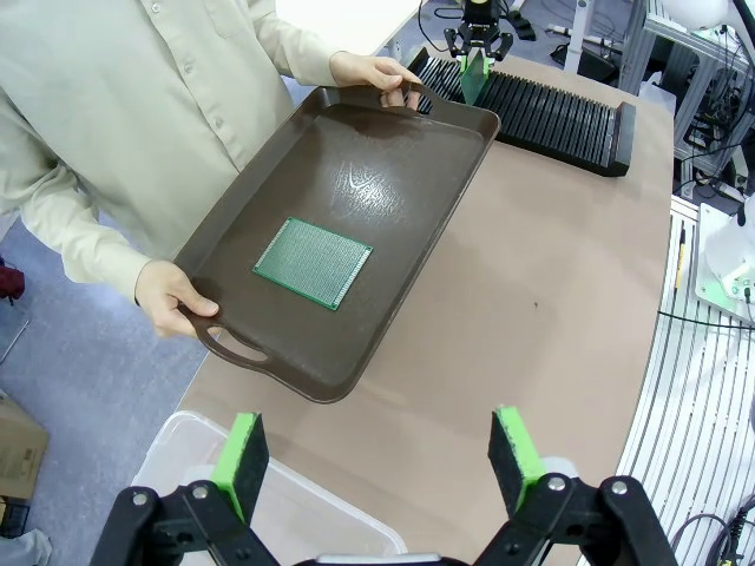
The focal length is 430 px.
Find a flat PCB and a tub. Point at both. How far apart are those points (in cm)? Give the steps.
Flat PCB: at (313, 261), depth ≈ 48.8 cm
Tub: at (306, 519), depth ≈ 48.8 cm
Offset in the image plane ≈ 32.8 cm
Depth offset = 48.8 - 48.8 = 0.0 cm
Distance = sqrt(offset in the image plane^2 + depth offset^2) = sqrt(32.8^2 + 0.0^2) = 32.8 cm
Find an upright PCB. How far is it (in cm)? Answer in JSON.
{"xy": [474, 77], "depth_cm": 71.1}
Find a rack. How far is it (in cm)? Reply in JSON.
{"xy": [555, 119], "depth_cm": 69.5}
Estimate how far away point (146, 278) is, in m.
0.443
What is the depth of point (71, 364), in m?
1.546
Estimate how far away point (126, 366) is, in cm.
151.8
